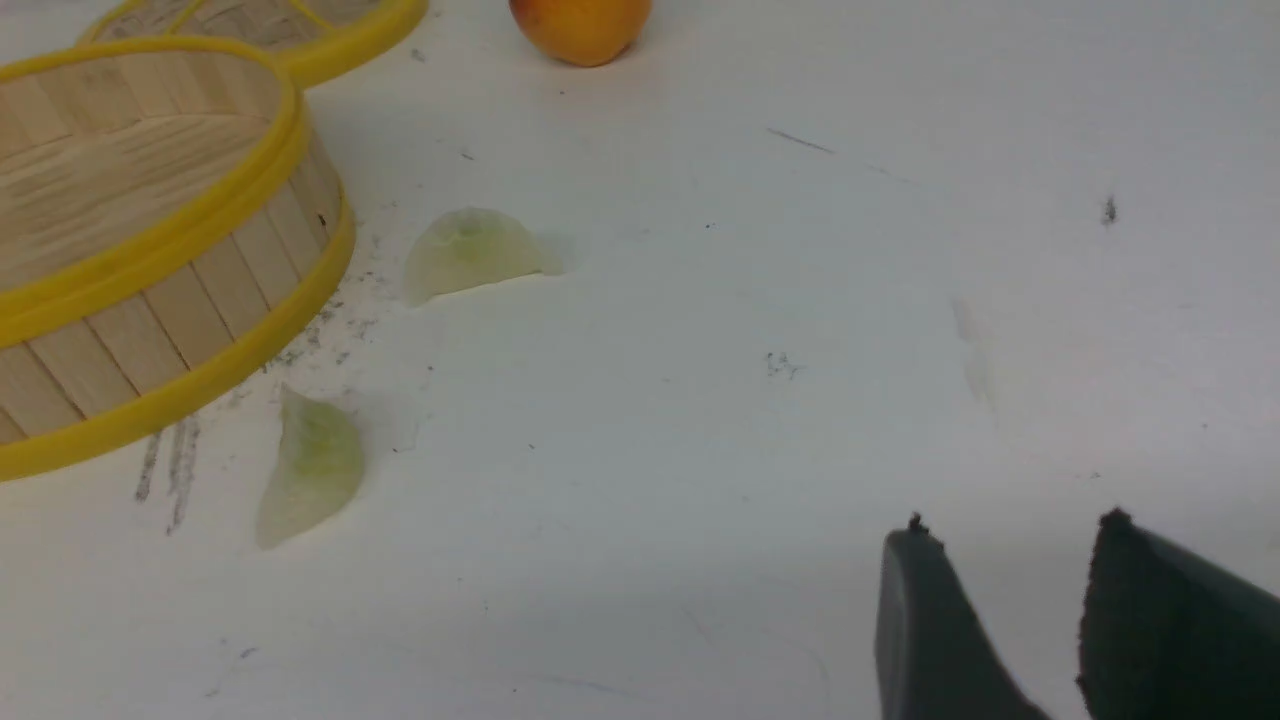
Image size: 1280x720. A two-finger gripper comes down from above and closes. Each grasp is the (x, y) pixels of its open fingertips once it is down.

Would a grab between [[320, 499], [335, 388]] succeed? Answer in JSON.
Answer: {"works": false, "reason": "slips"}

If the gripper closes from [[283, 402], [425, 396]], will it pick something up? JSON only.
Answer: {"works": false, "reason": "slips"}

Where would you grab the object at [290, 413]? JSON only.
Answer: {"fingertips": [[251, 464], [394, 451]]}

